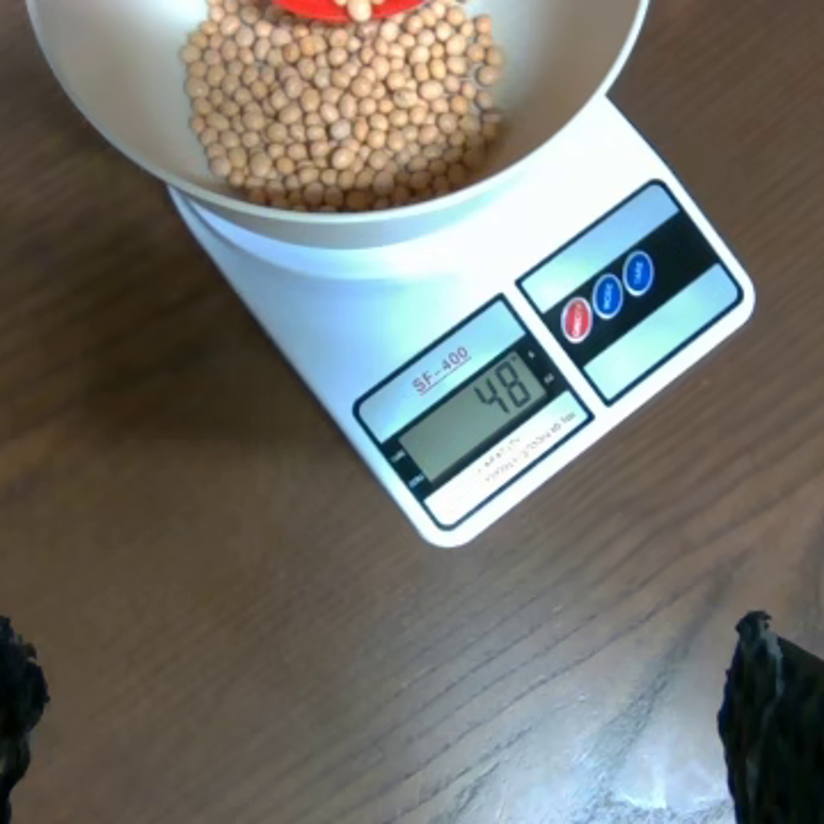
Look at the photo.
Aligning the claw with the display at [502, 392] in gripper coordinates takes 0.04 m right and 0.04 m down.
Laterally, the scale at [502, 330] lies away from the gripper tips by 0.04 m right.
